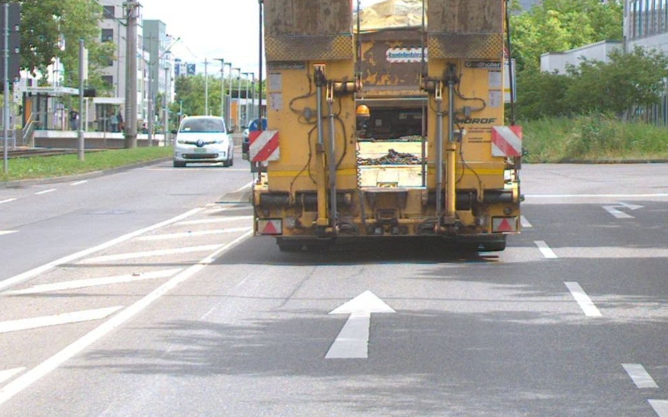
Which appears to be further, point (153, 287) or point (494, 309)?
point (153, 287)

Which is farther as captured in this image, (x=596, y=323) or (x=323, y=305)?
(x=323, y=305)

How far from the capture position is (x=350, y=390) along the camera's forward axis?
11.9 meters

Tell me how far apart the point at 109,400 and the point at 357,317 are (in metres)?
4.40

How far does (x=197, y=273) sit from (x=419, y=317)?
13.8 ft

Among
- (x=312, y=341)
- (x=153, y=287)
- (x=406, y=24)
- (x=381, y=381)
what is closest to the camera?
(x=381, y=381)

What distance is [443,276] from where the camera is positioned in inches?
741

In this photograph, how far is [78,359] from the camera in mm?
13217

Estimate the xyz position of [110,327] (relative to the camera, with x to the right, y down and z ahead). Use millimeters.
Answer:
(-1458, 769, 15069)

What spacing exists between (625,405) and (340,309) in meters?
5.03

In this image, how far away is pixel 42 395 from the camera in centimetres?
1164

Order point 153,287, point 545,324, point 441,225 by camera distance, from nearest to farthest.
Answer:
1. point 545,324
2. point 153,287
3. point 441,225

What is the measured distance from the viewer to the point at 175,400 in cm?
1155

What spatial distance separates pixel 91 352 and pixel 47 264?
7.16m

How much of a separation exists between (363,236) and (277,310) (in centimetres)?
823

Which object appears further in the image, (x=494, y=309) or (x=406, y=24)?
(x=406, y=24)

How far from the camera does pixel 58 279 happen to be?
1880cm

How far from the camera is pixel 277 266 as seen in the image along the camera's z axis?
67.3 feet

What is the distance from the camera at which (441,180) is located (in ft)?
69.9

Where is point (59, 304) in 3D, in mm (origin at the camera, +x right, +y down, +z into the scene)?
(-1977, 685, 16647)

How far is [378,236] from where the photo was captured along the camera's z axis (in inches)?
964

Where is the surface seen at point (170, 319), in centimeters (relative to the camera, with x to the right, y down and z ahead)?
(-110, 74, 1550)

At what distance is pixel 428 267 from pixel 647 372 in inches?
301
